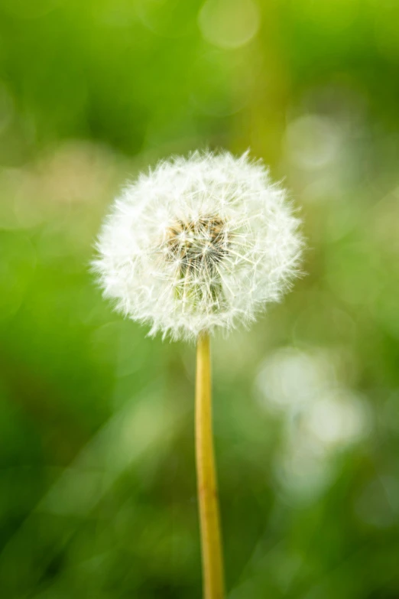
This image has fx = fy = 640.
1. Check whether the width of the dandelion seed at pixel (199,245) is under 1 inch. Yes or no?
No.
2. how wide is the seed head center at pixel (197,242), more than 1.1 inches? Yes or no?
No.
3. Tell me the distance between the camera and the dandelion seed at pixel (199,245). Use a full sentence.
The picture puts the dandelion seed at pixel (199,245) at a depth of 5.2 inches.
4. Find the depth of the seed head center at pixel (197,242). Use a full sentence.
The depth of the seed head center at pixel (197,242) is 5.2 inches.
